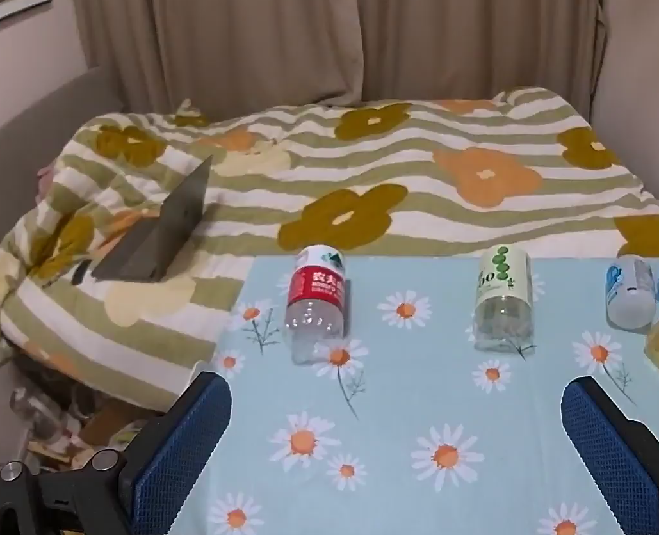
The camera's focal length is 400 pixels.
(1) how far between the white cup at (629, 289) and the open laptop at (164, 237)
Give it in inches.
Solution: 33.0 inches
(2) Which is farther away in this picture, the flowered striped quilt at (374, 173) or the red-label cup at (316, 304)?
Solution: The flowered striped quilt
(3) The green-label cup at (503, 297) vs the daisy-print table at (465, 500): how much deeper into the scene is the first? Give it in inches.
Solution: 3.3 inches
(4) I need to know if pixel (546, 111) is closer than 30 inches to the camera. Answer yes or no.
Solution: No
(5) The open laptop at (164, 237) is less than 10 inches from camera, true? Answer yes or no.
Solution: No
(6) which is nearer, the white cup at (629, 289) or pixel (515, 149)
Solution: The white cup at (629, 289)
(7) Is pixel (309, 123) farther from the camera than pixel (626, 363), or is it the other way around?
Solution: Pixel (309, 123)
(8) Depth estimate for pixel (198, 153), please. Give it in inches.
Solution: 46.4 inches
